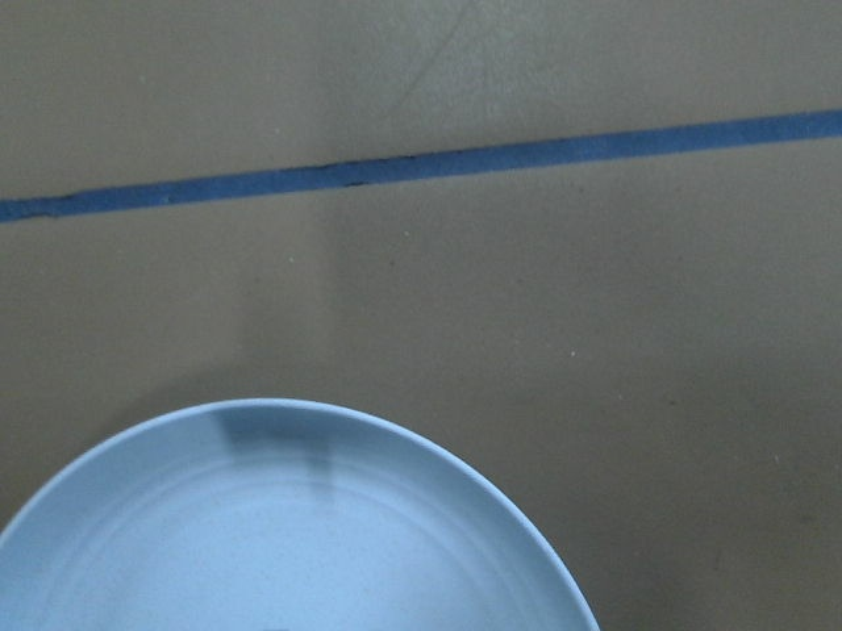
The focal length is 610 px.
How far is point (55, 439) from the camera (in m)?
0.241
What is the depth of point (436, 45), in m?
0.238
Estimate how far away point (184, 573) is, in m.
0.226
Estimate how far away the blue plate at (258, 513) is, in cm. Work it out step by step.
True size ≈ 17.2 cm
Opposite edges: (19, 515), (521, 515)
Apparent size = 521 − 19 = 502 px
Distance = focal length × true size ÷ apparent size = 610 × 17.2 ÷ 502 = 20.9 cm
